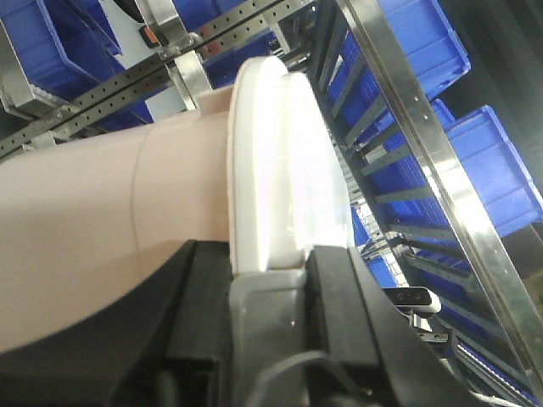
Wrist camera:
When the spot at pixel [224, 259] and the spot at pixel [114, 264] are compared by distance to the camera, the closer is the spot at pixel [224, 259].
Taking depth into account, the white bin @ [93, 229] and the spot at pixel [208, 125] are 2 inches apart.
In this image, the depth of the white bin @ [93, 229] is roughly 5 inches.
